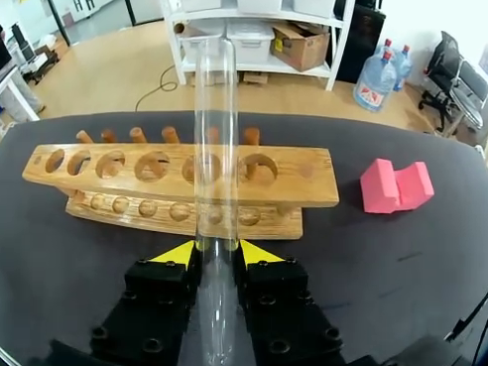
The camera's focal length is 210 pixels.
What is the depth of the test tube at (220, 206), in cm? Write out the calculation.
True size: about 2.0 cm
Edges: (195, 206), (237, 206)
Apparent size = 237 - 195 = 42 px
Depth = focal length * true size / apparent size = 210 * 2.0 / 42 = 10.0 cm
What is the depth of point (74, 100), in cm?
167.1
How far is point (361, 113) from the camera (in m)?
1.275
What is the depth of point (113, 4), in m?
2.310
